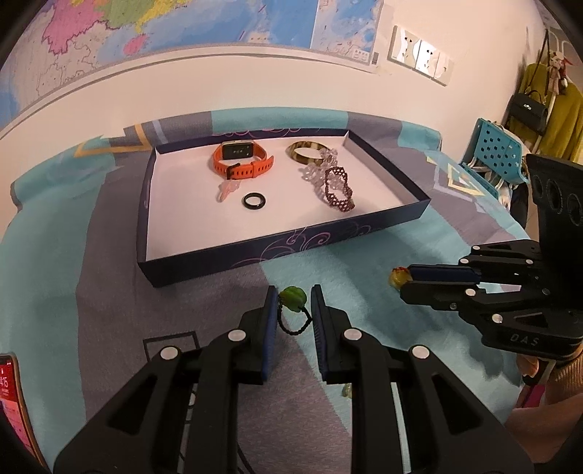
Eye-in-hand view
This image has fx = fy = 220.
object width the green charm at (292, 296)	0.015 meters.
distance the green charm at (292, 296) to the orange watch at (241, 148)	0.213 meters.
